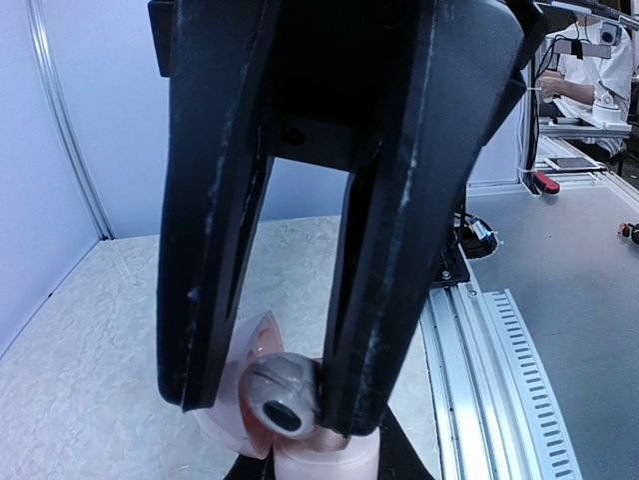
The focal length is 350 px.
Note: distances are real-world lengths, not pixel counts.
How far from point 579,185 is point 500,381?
0.560 metres

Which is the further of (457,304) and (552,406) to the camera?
(457,304)

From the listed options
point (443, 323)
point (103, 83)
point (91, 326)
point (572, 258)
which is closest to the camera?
point (443, 323)

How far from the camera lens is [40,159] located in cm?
60.6

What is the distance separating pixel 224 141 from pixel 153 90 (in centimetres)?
74.4

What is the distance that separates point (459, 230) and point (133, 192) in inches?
28.43

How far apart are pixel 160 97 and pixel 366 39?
0.714m

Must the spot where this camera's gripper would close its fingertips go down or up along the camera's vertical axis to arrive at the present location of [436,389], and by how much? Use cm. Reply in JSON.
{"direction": "down", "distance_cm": 10.1}

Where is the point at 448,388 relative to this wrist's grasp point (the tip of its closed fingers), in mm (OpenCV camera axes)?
(130, 100, 229)

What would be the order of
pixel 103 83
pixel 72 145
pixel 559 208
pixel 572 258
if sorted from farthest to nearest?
pixel 72 145
pixel 103 83
pixel 559 208
pixel 572 258

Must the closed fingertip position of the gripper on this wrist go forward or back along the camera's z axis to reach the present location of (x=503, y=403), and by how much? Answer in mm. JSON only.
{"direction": "forward", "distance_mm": 196}

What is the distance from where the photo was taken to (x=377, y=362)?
0.048 metres

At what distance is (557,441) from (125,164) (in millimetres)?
912

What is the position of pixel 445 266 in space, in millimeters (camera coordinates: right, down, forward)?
(175, 36, 473)

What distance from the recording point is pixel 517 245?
1.626 feet

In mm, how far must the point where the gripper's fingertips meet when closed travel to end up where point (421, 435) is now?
250

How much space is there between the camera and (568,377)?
0.290 meters

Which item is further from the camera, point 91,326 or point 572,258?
point 91,326

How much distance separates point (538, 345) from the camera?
0.337 meters

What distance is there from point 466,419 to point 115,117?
83.8 centimetres

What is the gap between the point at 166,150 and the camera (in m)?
0.705

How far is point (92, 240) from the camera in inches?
30.79

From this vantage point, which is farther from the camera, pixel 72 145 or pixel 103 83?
pixel 72 145

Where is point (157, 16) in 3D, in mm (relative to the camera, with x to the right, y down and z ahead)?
(-42, -57, 71)

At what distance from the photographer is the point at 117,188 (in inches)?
30.04

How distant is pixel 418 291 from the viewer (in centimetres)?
4.7

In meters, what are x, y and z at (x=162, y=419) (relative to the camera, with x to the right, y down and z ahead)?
(-0.178, 0.201, 0.335)
